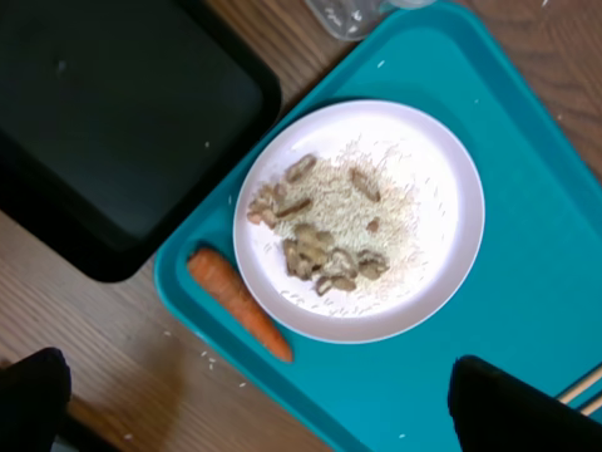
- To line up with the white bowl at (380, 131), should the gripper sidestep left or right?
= right
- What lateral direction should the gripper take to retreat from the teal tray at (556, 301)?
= left
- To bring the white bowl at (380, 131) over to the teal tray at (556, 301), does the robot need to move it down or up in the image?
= down
